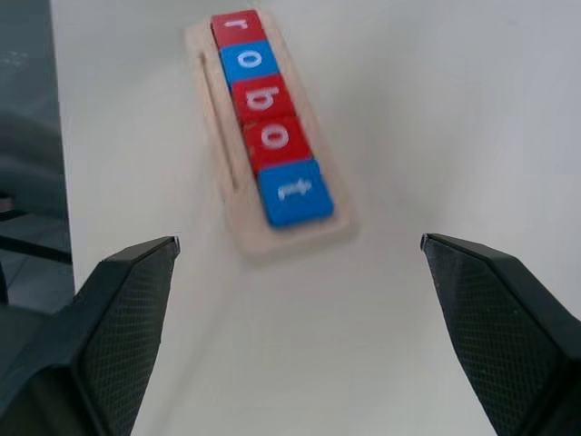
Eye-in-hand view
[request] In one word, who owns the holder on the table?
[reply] Unknown
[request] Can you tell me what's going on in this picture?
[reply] Two dark gripper fingers reach over a white table where a wooden tray holds red and blue letter blocks spelling "robot".
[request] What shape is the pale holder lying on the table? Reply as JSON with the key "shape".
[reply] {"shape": "long rectangle with rounded corners"}
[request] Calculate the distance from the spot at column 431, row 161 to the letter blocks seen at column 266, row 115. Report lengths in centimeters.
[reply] 9.6
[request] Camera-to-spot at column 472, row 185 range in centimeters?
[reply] 19.3
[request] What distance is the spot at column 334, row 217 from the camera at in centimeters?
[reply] 18.6
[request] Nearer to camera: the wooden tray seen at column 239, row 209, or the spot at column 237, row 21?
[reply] wooden tray seen at column 239, row 209
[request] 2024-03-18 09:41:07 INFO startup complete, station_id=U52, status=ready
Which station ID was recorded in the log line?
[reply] The log line records the station ID as U52.
